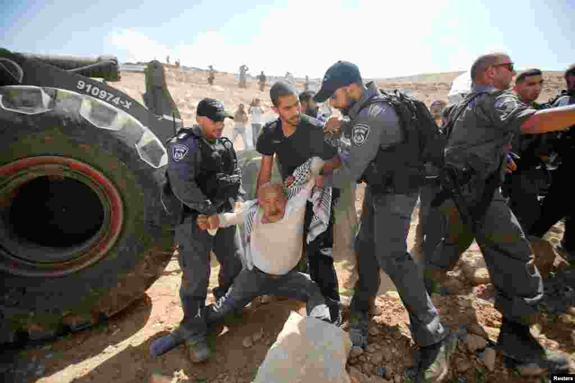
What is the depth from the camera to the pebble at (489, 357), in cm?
193.8
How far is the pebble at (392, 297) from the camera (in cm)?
261.1
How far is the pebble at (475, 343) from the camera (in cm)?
204.5
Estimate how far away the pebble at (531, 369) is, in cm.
184.3
